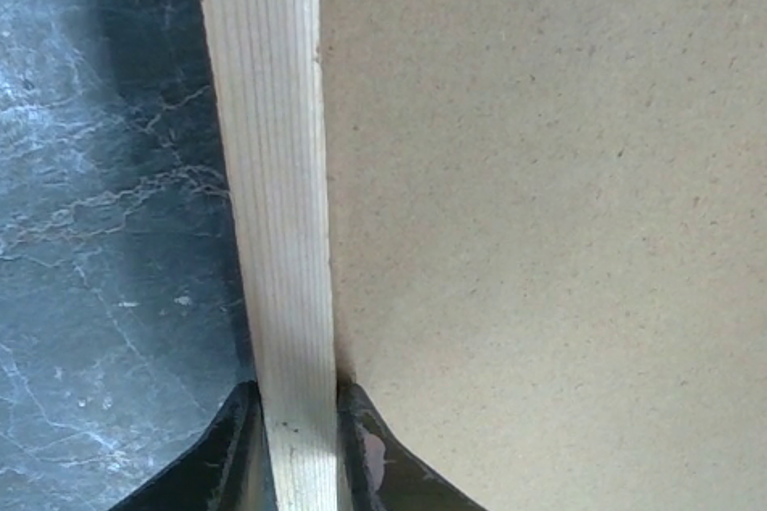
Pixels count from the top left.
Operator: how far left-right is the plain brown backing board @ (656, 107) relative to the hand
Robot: Right: 0.063 m.
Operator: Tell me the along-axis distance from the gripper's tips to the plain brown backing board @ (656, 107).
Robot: 0.024 m.
